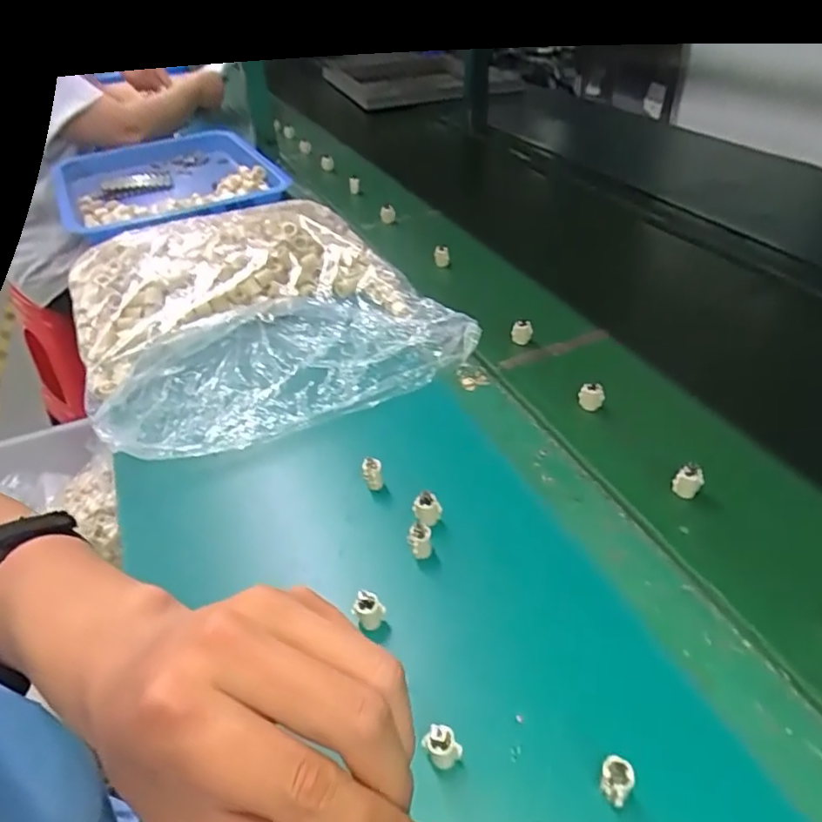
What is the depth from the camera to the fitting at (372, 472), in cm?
48.5
